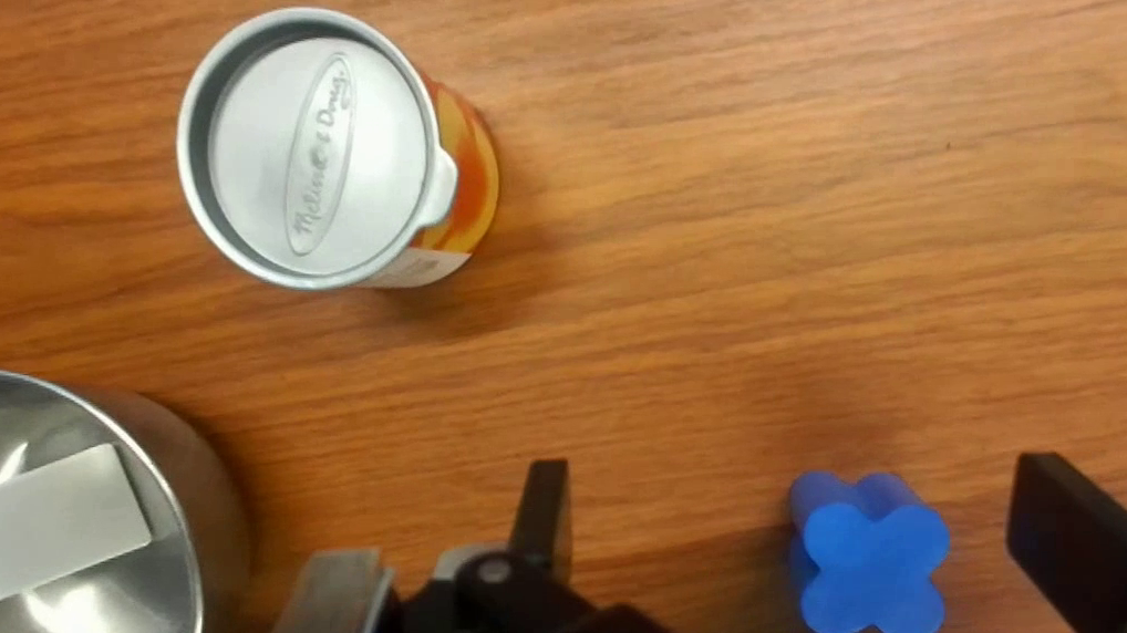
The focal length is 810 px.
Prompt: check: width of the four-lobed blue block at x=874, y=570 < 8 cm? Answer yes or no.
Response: yes

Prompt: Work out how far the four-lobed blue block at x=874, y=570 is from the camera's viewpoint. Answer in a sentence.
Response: It's about 21.2 cm away.

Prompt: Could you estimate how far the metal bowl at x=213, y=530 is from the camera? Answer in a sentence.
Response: The metal bowl at x=213, y=530 sits about 22.9 cm away.

